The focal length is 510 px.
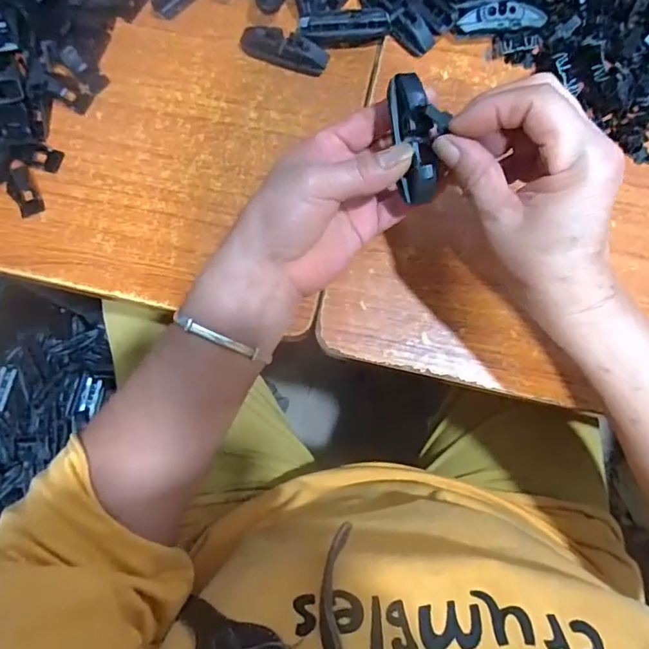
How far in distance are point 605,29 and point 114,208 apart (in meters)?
0.408

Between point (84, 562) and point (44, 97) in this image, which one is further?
point (44, 97)

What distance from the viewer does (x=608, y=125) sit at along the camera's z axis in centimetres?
39.8

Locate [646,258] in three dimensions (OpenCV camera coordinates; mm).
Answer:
(244, -50, 383)

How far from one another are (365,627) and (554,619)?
0.279 ft

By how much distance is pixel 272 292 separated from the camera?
11.86 inches

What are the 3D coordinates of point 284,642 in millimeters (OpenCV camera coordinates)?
(-17, 140, 223)

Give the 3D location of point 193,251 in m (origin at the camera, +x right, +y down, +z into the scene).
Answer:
(-0.102, -0.057, 0.394)

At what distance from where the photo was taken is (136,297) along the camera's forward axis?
1.267 ft

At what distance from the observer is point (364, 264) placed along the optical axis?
0.385 metres

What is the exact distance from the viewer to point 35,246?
0.396m

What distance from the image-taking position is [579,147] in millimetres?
237

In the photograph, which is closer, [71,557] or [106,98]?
[71,557]

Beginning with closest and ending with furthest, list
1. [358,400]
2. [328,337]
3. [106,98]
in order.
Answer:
1. [328,337]
2. [106,98]
3. [358,400]

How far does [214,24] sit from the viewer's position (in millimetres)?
428

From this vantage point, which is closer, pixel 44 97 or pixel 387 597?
pixel 387 597

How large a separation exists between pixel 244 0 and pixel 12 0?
0.592 ft

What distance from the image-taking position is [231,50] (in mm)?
424

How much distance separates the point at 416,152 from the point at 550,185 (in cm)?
7.6

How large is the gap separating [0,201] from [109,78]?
0.135m

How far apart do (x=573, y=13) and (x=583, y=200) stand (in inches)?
10.36

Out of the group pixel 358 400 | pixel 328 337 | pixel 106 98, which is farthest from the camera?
pixel 358 400

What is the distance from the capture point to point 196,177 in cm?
40.3
